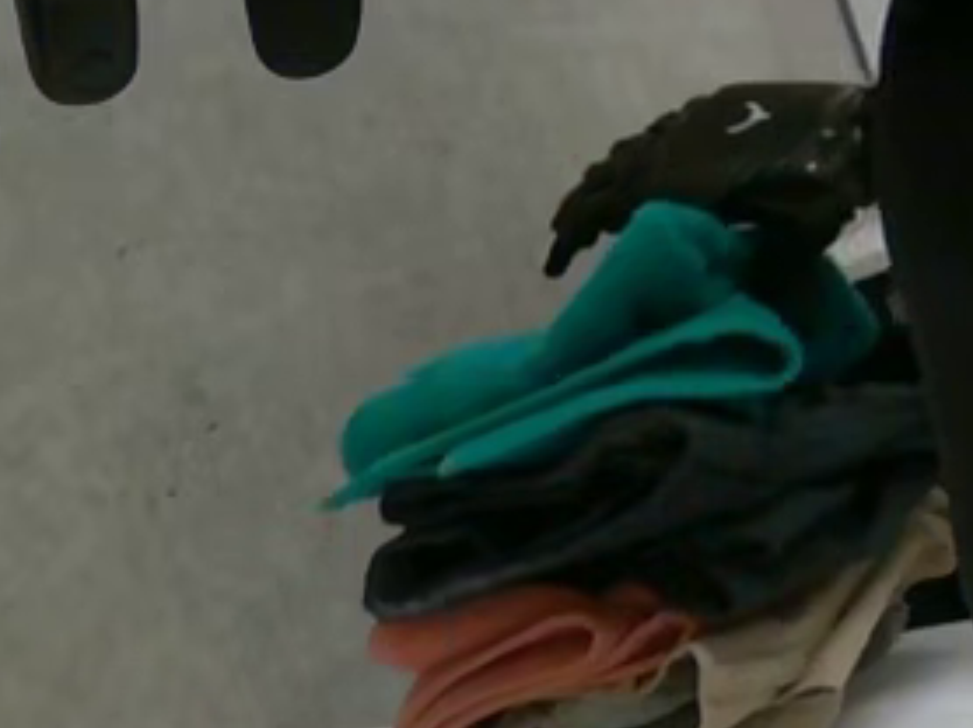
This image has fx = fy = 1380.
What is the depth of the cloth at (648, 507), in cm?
60.7
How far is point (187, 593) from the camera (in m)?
1.002
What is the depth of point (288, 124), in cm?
120.8
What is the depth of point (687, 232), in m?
0.579
